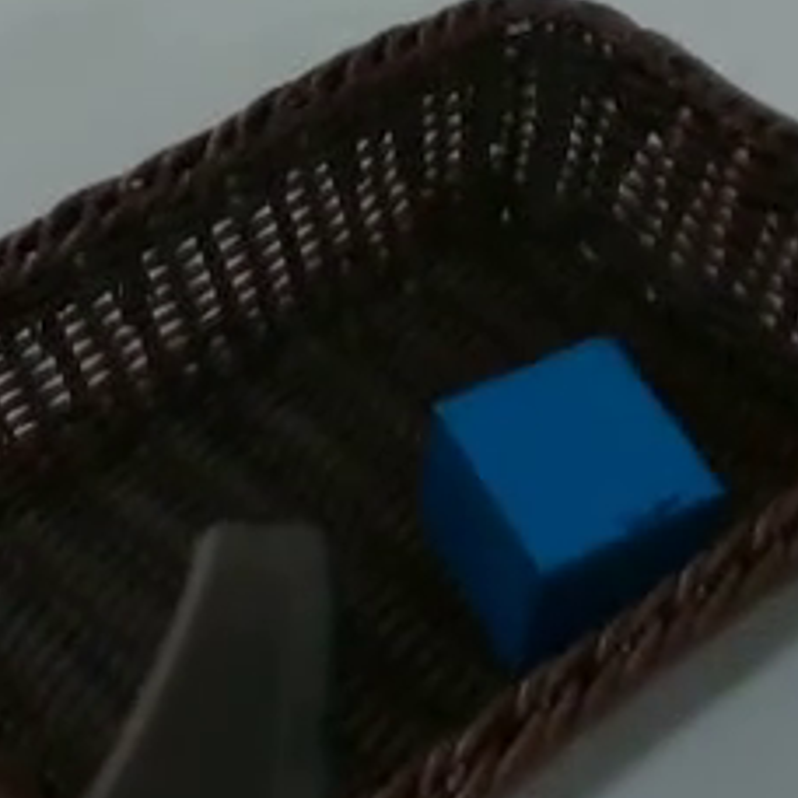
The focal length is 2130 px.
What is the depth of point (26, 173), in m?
0.658
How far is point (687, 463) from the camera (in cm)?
49.5
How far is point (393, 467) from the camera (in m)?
0.564
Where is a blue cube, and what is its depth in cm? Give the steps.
Location: (568, 488)
Edge pixels: (445, 561), (669, 417)
Span in pixels = √((669 - 445)² + (561 - 417)²) = 266 px
Actual span ≈ 6.5 cm
Depth = focal length · actual span / span in pixels = 2130 · 6.5 / 266 = 52.0 cm
